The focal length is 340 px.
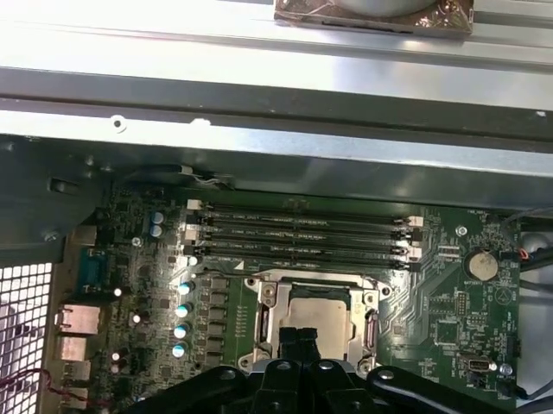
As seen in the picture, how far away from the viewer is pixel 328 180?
193 millimetres

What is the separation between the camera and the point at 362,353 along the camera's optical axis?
9.05 inches

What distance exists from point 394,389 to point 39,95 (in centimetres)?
13.2

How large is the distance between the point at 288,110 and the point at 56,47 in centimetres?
27.1

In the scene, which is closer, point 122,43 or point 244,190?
point 244,190

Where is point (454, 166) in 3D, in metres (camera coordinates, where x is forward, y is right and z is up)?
(0.095, 0.050, 0.012)

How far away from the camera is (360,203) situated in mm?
241

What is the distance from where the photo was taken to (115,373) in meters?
0.231

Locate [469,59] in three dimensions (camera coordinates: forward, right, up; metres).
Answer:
(0.275, 0.159, 0.124)

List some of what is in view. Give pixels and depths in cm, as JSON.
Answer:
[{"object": "cpu cover", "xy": [270, 323], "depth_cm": 22.9}]

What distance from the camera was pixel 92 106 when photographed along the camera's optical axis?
94 millimetres

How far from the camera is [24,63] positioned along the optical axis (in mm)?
269

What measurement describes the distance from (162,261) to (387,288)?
157 mm

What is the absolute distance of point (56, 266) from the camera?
204 mm

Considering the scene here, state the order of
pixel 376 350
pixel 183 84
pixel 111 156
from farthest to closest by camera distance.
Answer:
pixel 376 350
pixel 111 156
pixel 183 84

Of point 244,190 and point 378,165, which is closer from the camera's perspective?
point 378,165

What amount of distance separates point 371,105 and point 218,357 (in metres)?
0.198

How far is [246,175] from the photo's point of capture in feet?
0.657
